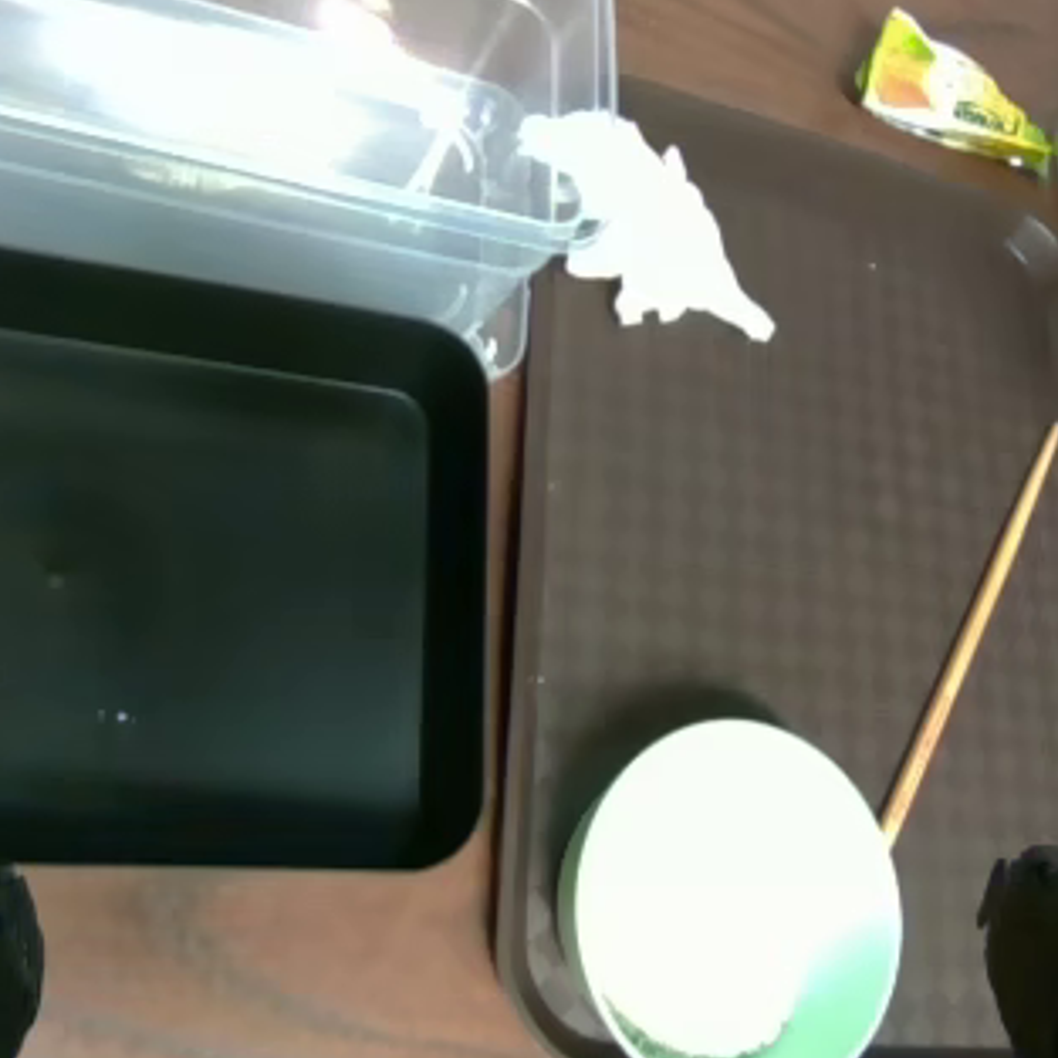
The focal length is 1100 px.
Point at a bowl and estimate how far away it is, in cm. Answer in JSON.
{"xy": [725, 894], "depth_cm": 38.6}
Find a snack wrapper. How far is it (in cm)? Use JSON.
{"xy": [938, 96], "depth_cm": 56.9}
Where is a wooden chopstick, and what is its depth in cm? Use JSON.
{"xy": [1042, 468], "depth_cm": 52.1}
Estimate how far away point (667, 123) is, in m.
0.50
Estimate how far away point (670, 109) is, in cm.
50.4
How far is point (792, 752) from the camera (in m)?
0.37
